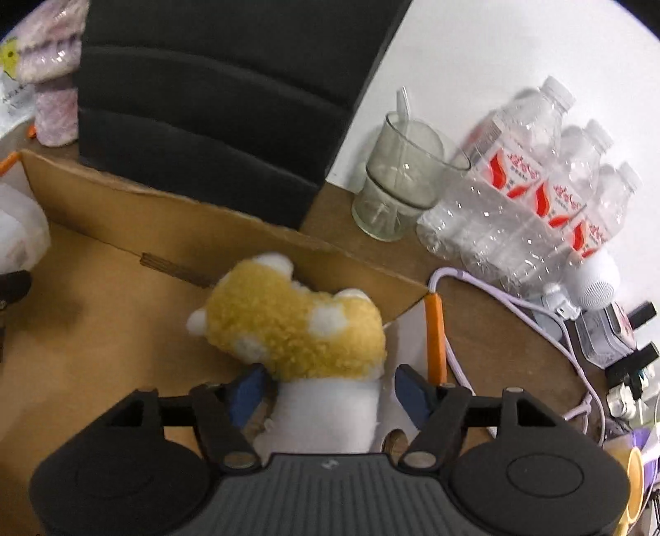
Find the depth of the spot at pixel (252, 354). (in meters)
0.153 meters, roughly.
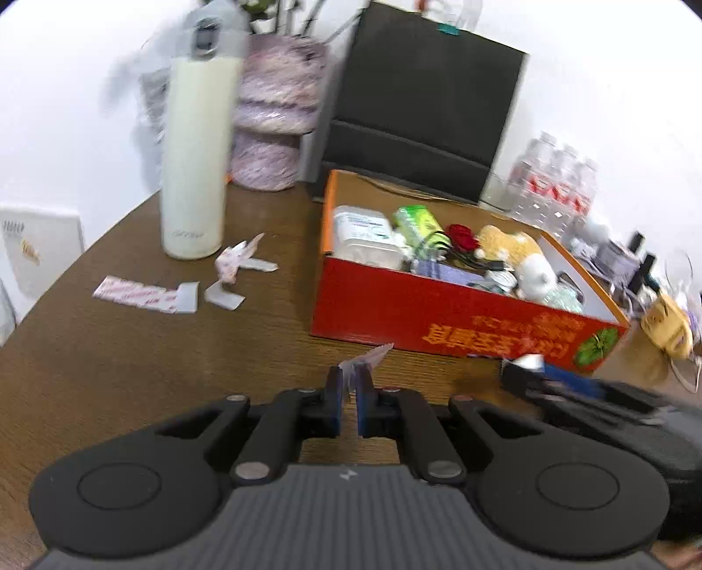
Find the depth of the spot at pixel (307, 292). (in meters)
0.292 meters, roughly.
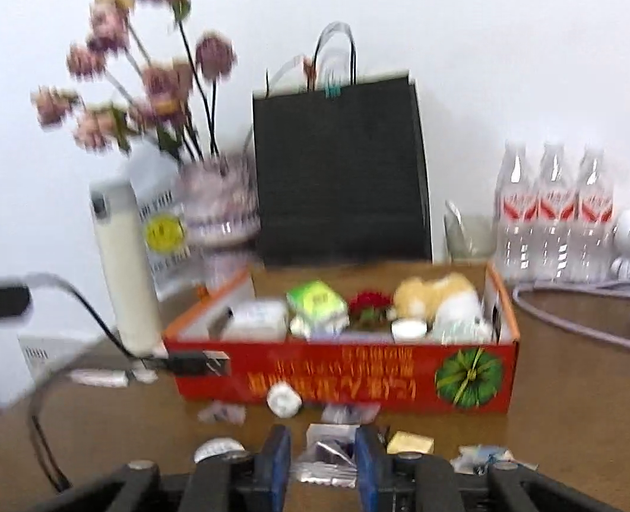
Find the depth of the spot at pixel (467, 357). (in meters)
0.333 meters, roughly.
